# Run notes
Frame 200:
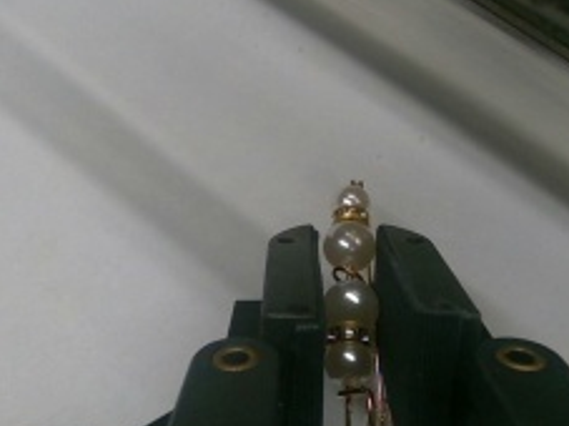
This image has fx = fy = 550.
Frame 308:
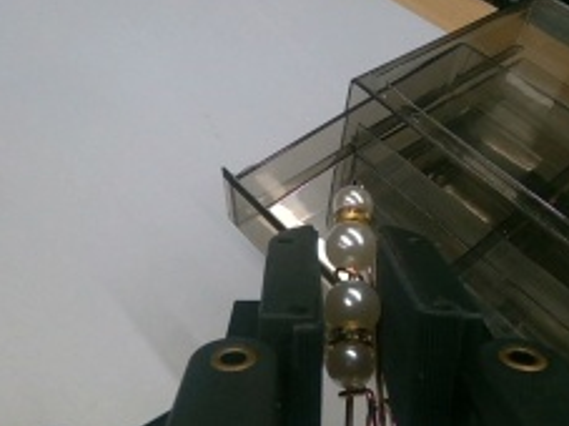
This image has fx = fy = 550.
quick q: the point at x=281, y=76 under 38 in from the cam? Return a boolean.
True
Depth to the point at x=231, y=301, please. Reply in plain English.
10.8 in or so.
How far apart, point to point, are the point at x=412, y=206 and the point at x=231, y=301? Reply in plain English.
roughly 4.1 in
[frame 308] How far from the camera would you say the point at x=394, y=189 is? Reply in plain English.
8.9 in, roughly.
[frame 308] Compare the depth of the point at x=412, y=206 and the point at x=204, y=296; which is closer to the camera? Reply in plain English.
The point at x=412, y=206 is closer.
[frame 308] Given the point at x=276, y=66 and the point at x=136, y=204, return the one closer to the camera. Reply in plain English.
It's the point at x=136, y=204.
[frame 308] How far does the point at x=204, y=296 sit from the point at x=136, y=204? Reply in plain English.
About 2.9 in apart.
